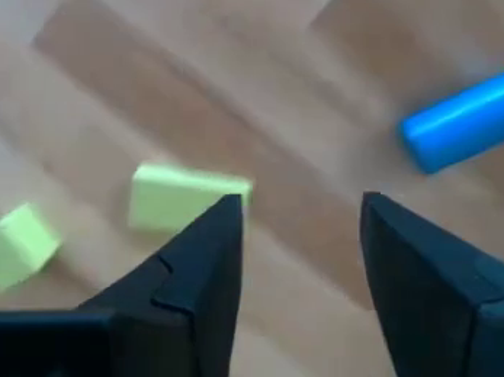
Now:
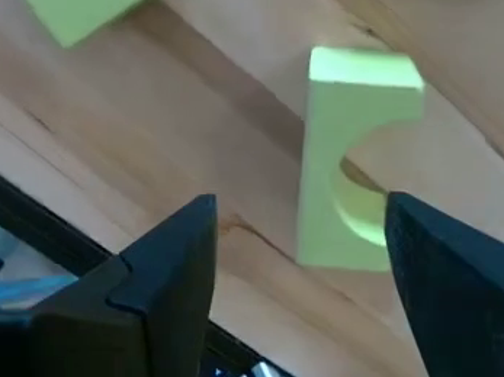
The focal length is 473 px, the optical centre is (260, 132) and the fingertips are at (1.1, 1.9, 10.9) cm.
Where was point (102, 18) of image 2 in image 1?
[23, 275]
